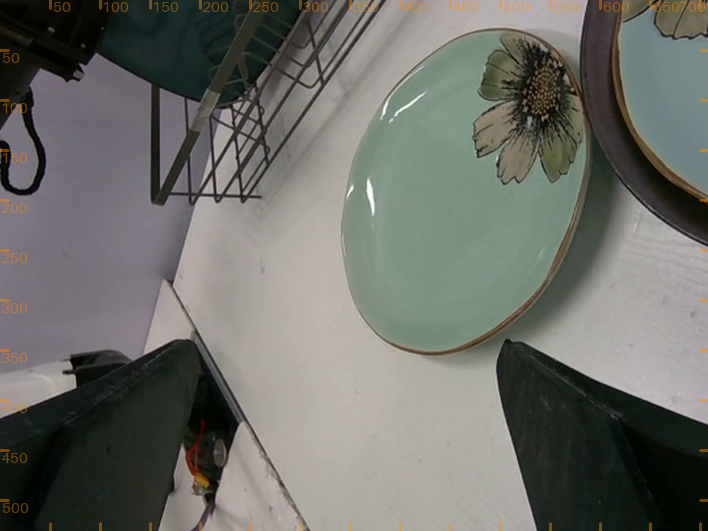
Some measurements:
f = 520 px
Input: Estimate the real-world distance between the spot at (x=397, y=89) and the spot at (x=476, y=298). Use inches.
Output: 6.3 inches
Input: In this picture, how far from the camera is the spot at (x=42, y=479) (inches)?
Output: 2.9 inches
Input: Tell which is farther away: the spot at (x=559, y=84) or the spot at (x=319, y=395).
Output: The spot at (x=319, y=395)
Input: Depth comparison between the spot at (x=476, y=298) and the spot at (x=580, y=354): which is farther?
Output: The spot at (x=476, y=298)
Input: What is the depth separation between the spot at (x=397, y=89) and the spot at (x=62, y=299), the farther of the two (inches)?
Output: 15.8 inches
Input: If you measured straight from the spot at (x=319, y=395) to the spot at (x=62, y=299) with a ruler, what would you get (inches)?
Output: 21.3 inches
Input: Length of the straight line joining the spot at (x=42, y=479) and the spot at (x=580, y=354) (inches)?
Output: 9.1 inches
